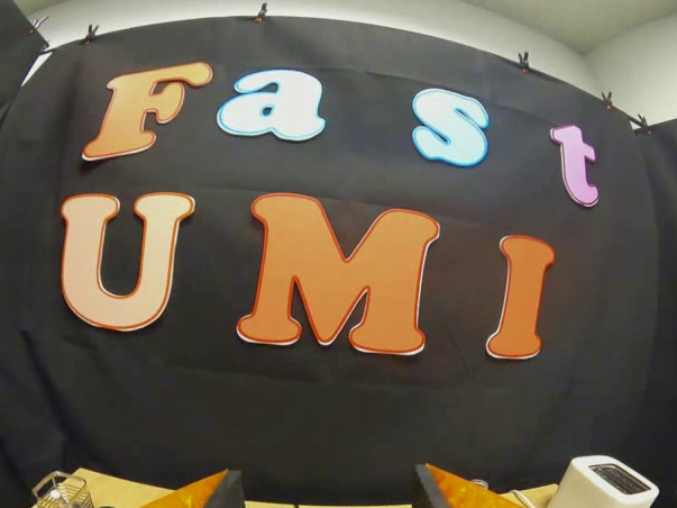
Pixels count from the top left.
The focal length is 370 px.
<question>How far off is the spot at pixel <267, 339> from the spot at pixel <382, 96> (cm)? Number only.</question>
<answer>66.9</answer>
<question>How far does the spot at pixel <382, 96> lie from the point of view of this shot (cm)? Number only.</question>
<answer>77.8</answer>
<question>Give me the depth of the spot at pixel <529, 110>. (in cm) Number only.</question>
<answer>84.7</answer>
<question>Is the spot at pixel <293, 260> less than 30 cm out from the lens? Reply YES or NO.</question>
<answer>NO</answer>
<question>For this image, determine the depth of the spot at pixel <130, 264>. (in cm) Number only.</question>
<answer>61.6</answer>
